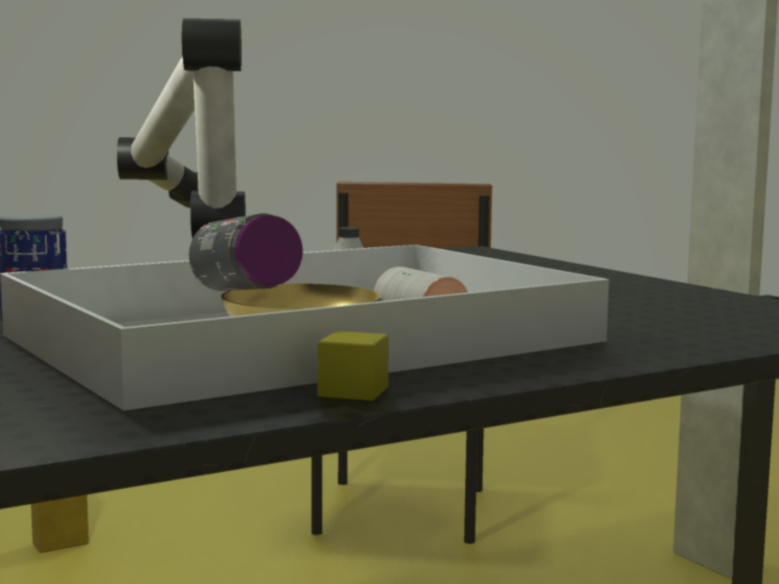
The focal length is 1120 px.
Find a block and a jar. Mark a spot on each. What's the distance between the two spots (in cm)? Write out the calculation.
Block: pixel (353, 366), depth ≈ 104.5 cm
Jar: pixel (246, 253), depth ≈ 122.8 cm
Offset in the image plane ≈ 16.7 cm
Depth offset = 122.8 - 104.5 = 18.3 cm
Straight-line distance = √(offset in the image plane² + depth offset²) = √(16.7² + 18.3²) = 24.8 cm
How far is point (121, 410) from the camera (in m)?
1.009
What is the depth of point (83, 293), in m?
1.378
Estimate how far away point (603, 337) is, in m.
1.333
